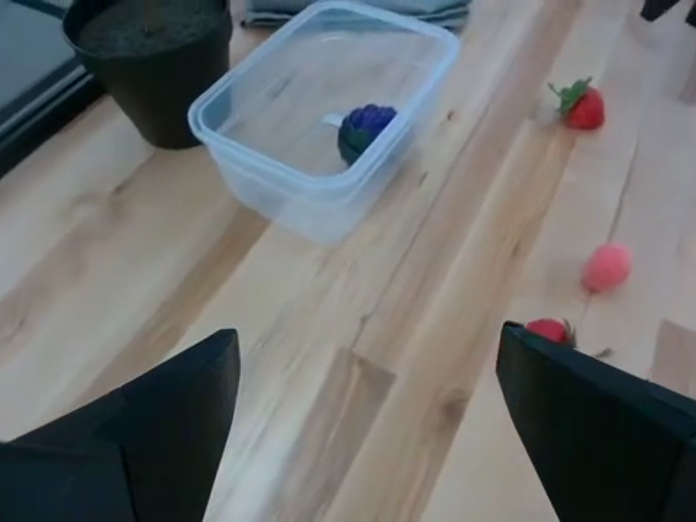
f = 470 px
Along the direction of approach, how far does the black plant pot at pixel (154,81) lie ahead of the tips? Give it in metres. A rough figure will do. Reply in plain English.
For the fingertips to be even with the black plant pot at pixel (154,81), the arm must advance 0.25 m.
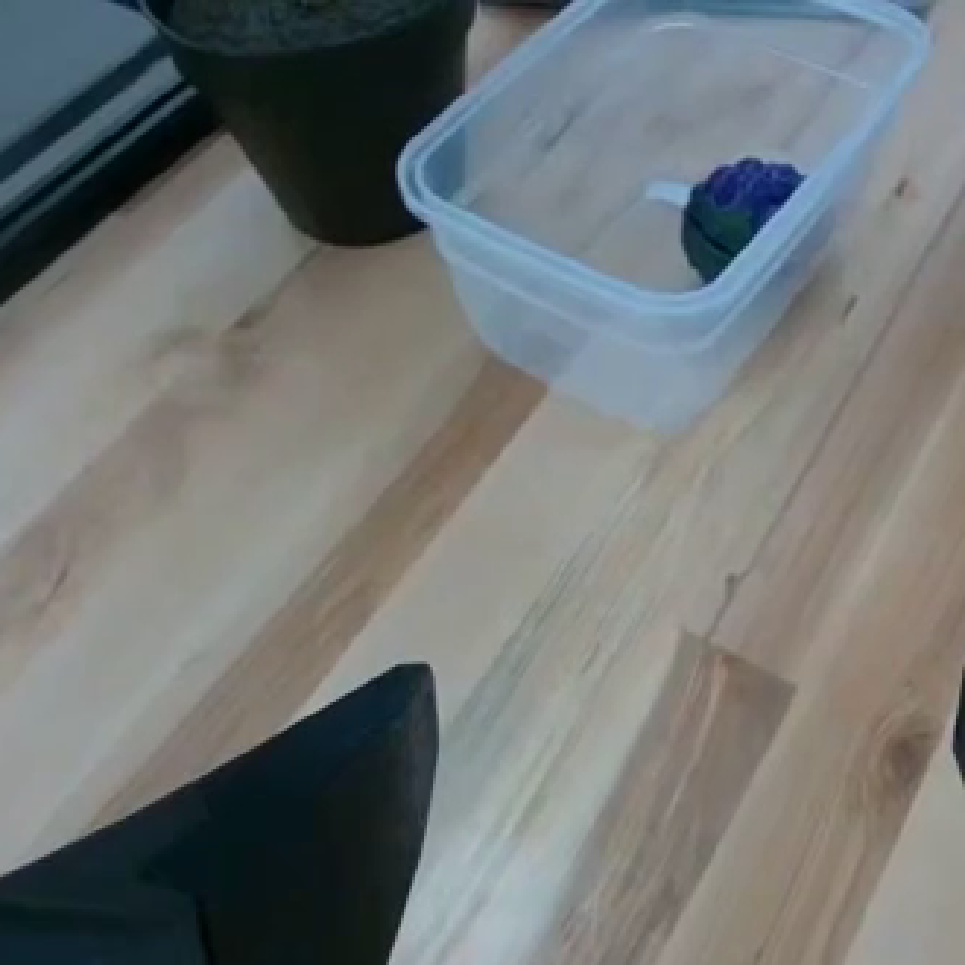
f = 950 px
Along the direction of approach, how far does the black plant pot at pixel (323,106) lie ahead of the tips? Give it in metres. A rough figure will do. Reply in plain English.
For the fingertips to be even with the black plant pot at pixel (323,106), the arm must advance 0.27 m.
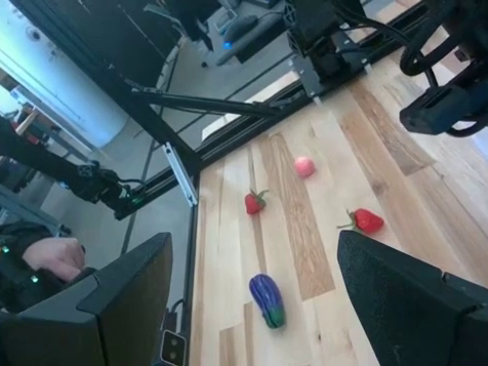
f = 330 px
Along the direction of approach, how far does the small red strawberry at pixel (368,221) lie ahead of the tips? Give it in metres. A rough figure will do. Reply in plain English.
For the fingertips to be even with the small red strawberry at pixel (368,221), the arm must advance 0.27 m.
